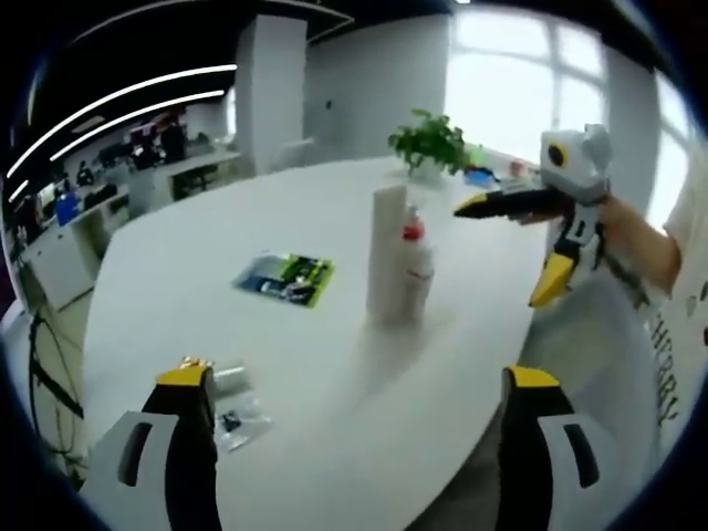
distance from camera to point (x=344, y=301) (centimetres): 35.9
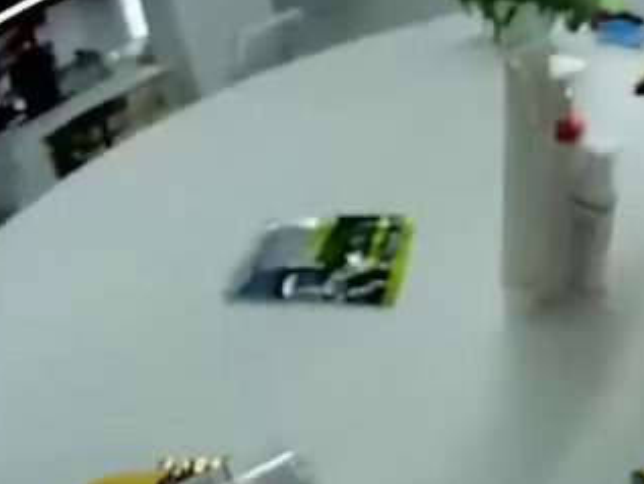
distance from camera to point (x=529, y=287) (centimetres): 26.4
